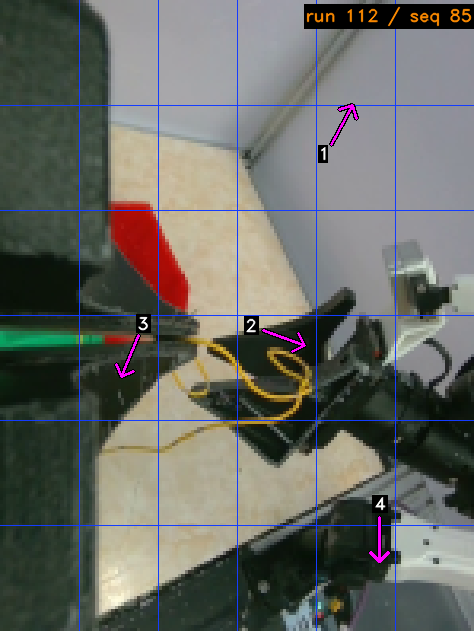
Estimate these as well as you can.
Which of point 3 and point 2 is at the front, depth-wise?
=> Point 3, by the look of it.
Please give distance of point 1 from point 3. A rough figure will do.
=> My estimate is 89 cm.
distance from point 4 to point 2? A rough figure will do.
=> roughly 27 cm
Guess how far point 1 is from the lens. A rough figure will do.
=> Approximately 85 cm.
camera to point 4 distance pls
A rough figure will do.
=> The camera is 46 cm from point 4.
